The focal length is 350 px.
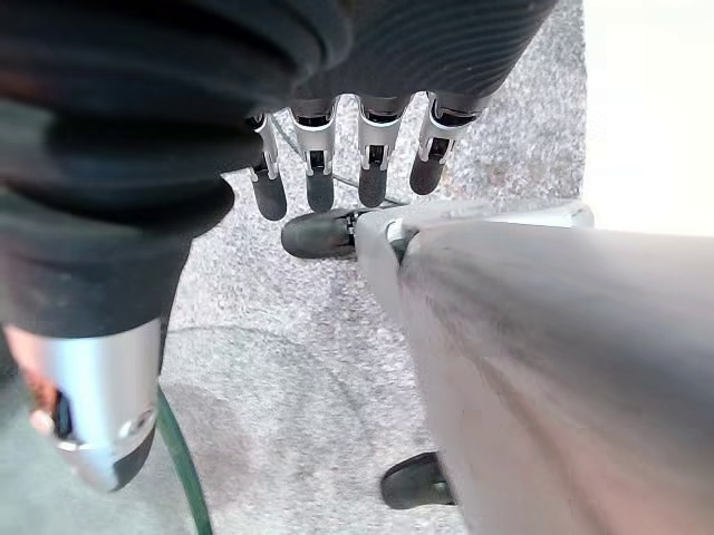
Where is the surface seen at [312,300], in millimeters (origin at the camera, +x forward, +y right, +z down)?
(578, -42, 22)

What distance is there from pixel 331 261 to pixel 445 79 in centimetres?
49.5

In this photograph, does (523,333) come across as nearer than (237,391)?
Yes

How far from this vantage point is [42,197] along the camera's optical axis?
4.4cm

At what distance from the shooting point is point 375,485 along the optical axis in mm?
616

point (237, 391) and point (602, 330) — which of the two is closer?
point (602, 330)

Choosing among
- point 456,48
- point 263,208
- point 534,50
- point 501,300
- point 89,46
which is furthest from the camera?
point 534,50

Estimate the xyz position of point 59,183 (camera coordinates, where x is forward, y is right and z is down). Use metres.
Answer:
(0.041, -0.032, -0.012)

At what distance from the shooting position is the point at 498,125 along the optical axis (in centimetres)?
53.2

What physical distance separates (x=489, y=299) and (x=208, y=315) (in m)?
0.542

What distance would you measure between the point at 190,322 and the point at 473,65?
22.93 inches

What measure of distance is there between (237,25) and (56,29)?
0.064ft

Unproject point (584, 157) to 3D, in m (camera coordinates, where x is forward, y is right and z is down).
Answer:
(0.537, 0.375, -0.198)

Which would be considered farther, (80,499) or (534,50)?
(80,499)

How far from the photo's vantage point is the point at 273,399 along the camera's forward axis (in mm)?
591

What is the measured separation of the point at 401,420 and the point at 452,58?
1.995ft

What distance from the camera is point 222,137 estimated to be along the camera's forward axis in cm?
5.7

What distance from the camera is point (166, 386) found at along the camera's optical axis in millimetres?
592

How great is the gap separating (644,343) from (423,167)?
121 millimetres

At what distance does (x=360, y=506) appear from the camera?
621 millimetres

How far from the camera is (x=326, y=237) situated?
0.536 meters

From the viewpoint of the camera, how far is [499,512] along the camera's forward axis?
0.306 feet

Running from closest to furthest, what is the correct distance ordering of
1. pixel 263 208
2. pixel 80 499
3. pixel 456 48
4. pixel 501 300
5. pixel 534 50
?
pixel 456 48, pixel 501 300, pixel 263 208, pixel 534 50, pixel 80 499
